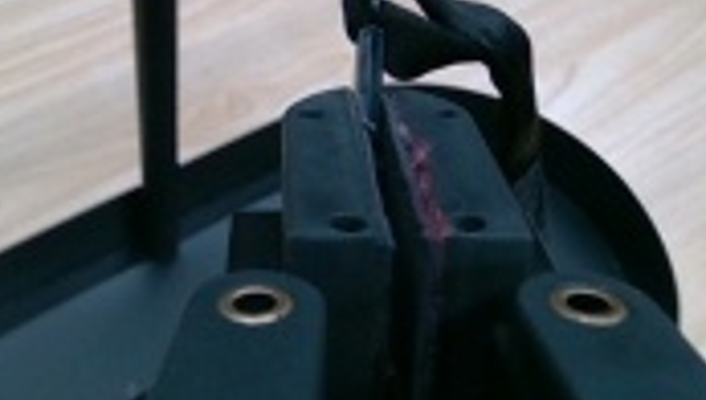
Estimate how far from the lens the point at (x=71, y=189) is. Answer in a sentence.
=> The camera is separated from the point at (x=71, y=189) by 13.0 inches.
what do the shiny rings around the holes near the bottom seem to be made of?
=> some kind of metal
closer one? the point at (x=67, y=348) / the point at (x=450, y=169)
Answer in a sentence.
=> Out of the point at (x=67, y=348) and the point at (x=450, y=169), closest to the camera is the point at (x=450, y=169).
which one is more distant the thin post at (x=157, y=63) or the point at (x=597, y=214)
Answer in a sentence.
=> Of the thin post at (x=157, y=63) and the point at (x=597, y=214), the one farther from the camera is the point at (x=597, y=214).
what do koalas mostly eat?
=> eucalyptus leaves
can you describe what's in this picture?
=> it's a slightly blurry close-up of dark blocks with a narrow gap between them and reddish marks along one side, with a dark rimmed base and a pale wood-look surface behind.
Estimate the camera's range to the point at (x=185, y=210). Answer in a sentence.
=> Measured from the camera, the point at (x=185, y=210) is 12.6 inches away.
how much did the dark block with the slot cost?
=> can't tell from the photo
